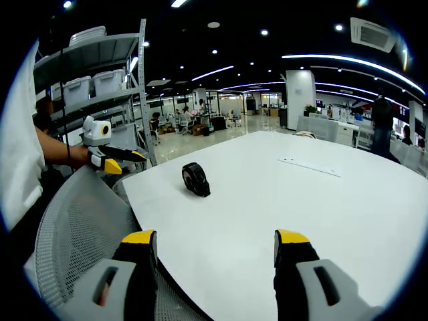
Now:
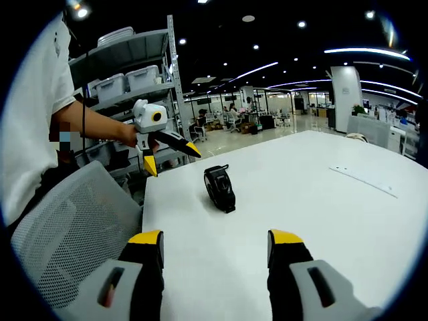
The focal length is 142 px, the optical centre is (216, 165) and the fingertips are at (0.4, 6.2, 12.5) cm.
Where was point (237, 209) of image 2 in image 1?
[212, 193]
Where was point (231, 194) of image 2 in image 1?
[206, 182]
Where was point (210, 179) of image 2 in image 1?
[190, 172]
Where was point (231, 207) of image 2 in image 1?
[207, 192]
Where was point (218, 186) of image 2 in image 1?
[197, 177]
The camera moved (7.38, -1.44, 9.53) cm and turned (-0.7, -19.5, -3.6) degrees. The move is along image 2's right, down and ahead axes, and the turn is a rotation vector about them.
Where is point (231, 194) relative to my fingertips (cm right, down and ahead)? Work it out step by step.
Match in image 1: (206, 182)
Lens distortion: small
With the camera's turn undone = (206, 182) rotated by (0.7, 19.5, 3.6) degrees = (254, 182)
Shift in x = 254 − 231 = 23 px
Pixels from centre = 254 − 216 = 38 px
Depth = (focal length × move right − pixels from centre × move ahead) / shift = (142 × 7.38 − 38 × 9.53) / 23 = (1047.96 − 362.14) / 23 = 685.82 / 23 = 29.8 cm
Right of the camera ≈ 3.3 cm
Down from the camera ≈ 6.3 cm
Offset = (right, down, depth) − fingertips = (3.3, 6.3, 29.8) − (0.4, 6.2, 12.5) = (2.9, 0.1, 17.3) cm
Between the fingers? no
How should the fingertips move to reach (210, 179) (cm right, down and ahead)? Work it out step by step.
Match in image 1: (190, 172)
Lens distortion: small
With the camera's turn undone = (190, 172) rotated by (0.7, 19.5, 3.6) degrees = (238, 170)
Shift in x = 238 − 210 = 28 px
Pixels from centre = 238 − 216 = 22 px
Depth = (focal length × move right − pixels from centre × move ahead) / shift = (142 × 7.38 − 22 × 9.53) / 28 = (1047.96 − 209.66) / 28 = 838.3 / 28 = 29.9 cm
Right of the camera = (x − centre x) × depth / focal length = (210 − 216) × 29.9 / 142 = -1.3 cm
Down from the camera = (y − centre y) × depth / focal length = (179 − 165) × 29.9 / 142 = 2.9 cm
Offset = (right, down, depth) − fingertips = (-1.3, 2.9, 29.9) − (0.4, 6.2, 12.5) = (-1.7, -3.3, 17.4) cm
Between the fingers? no
